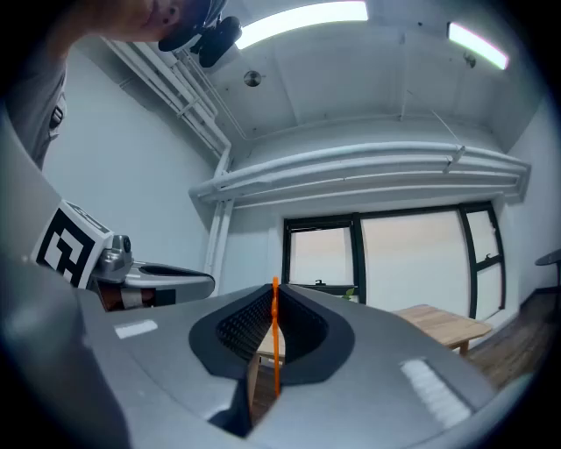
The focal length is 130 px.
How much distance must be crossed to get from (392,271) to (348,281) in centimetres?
50.4

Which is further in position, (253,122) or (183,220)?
(253,122)

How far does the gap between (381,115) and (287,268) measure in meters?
2.499

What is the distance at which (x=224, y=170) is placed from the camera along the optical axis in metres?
1.679

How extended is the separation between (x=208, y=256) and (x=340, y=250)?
1553mm

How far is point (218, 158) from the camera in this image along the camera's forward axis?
6.702 ft

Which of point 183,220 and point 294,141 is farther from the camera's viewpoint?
point 294,141

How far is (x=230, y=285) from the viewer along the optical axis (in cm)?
144.4

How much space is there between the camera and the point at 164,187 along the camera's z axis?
121.5cm

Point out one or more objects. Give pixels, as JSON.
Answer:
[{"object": "stick", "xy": [275, 346]}]

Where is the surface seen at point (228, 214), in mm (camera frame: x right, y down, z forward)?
(-649, -105, 1578)

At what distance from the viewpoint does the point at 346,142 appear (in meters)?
1.410

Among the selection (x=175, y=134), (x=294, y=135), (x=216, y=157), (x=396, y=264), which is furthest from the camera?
(x=216, y=157)

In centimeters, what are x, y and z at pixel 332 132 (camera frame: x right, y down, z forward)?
(70.8, -122.6, 153.5)

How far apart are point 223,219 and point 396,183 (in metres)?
2.013

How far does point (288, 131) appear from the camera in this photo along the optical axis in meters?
1.757

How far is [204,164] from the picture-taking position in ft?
5.850

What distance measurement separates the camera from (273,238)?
57.15 inches
